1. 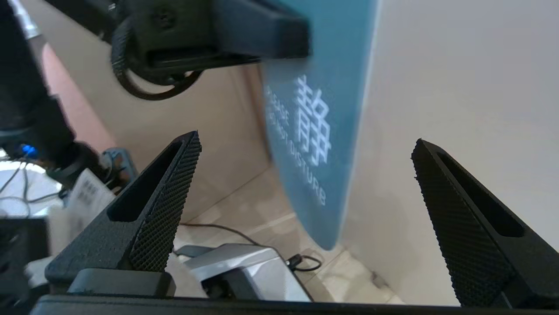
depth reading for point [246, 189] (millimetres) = 1123
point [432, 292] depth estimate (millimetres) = 618
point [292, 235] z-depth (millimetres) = 968
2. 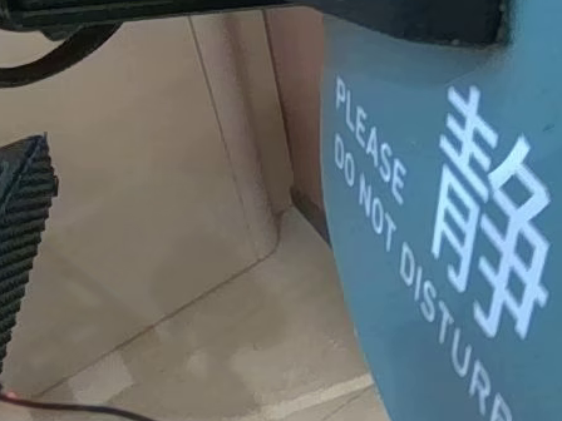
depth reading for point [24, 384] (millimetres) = 1050
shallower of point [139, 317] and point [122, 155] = point [122, 155]
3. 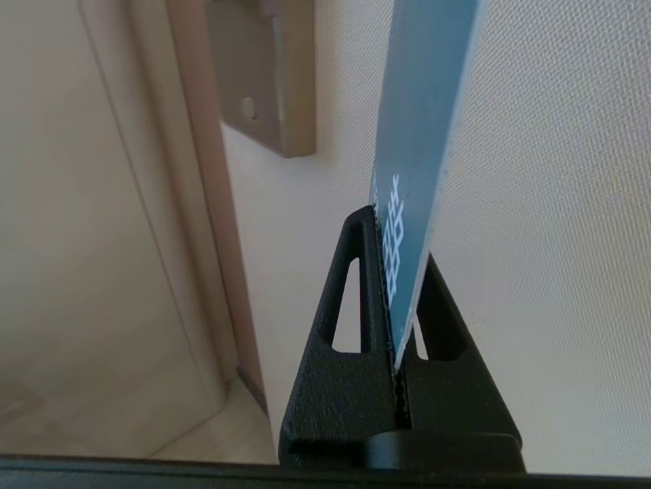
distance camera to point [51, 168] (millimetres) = 543
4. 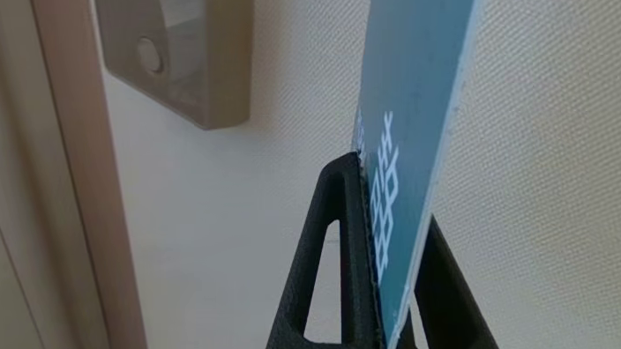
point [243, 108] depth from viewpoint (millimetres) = 212
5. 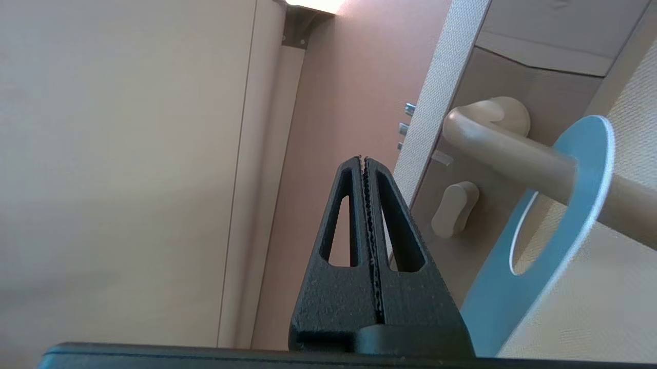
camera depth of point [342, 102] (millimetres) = 460
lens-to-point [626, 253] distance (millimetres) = 145
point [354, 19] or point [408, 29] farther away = point [354, 19]
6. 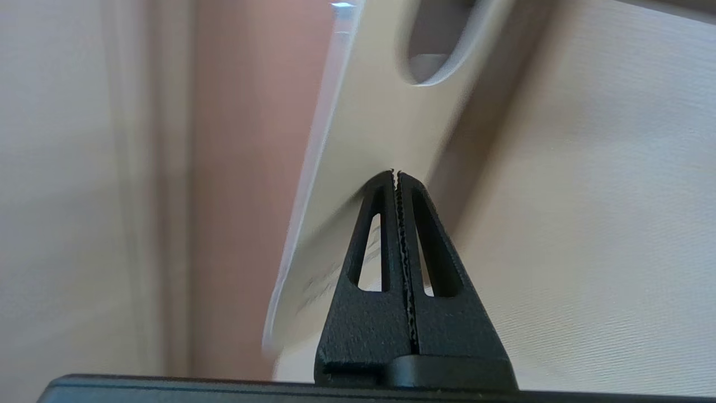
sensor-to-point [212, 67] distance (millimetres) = 452
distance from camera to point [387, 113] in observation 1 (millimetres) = 384
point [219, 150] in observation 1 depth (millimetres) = 960
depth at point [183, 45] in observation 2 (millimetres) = 880
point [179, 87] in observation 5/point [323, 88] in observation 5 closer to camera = point [179, 87] in observation 5
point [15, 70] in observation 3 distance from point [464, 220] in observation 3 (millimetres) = 522
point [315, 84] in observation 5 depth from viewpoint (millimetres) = 511
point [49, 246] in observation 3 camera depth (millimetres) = 584
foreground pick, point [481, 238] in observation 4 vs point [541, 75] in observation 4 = point [541, 75] in observation 4
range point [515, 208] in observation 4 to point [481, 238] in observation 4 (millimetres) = 17
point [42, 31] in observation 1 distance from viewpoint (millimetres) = 530
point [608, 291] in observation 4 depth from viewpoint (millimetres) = 143
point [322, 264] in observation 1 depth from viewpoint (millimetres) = 880
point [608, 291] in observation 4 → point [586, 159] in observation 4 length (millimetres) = 37
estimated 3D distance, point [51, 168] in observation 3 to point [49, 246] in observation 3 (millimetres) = 107
